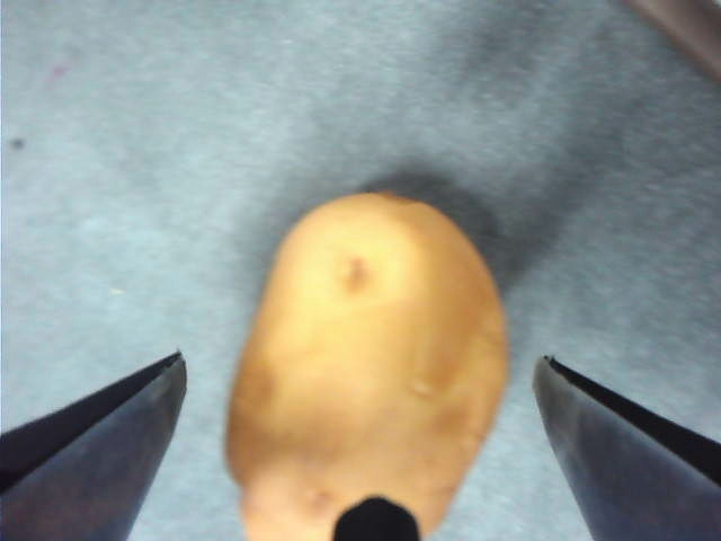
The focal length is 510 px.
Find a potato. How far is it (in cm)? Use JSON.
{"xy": [366, 361], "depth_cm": 9.9}
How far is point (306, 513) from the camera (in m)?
0.106
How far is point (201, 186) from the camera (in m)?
0.149
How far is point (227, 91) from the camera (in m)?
0.144
